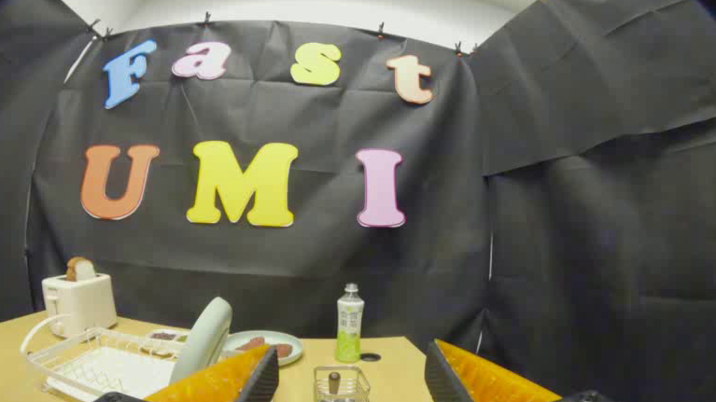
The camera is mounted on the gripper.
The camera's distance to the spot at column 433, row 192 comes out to 1.089 metres.
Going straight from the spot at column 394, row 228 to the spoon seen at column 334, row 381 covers 0.727 metres.
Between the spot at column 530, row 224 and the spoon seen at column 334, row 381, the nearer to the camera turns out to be the spoon seen at column 334, row 381.
